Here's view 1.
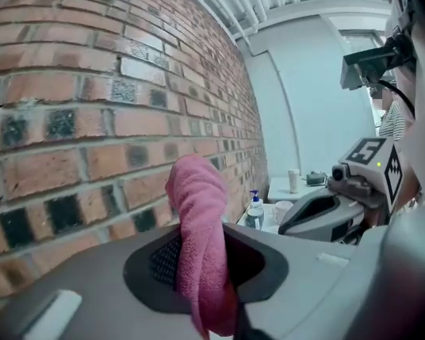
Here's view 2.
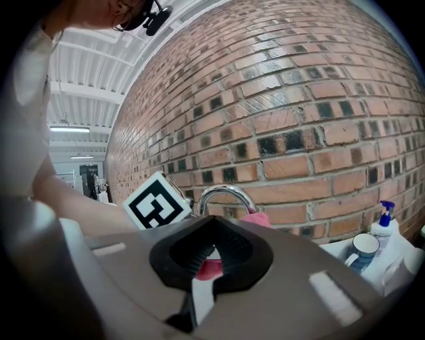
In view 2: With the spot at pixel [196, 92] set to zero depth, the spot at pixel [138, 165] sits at 32 cm.
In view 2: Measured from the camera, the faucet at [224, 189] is 21 cm away.
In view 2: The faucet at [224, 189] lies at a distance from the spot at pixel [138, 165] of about 76 cm.
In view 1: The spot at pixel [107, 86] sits 13 cm from the camera.
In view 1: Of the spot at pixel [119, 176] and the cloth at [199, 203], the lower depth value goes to the cloth at [199, 203].
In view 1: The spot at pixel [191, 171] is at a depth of 11 cm.
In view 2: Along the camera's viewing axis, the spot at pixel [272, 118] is 22 cm out.
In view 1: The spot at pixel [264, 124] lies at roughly 134 cm from the camera.
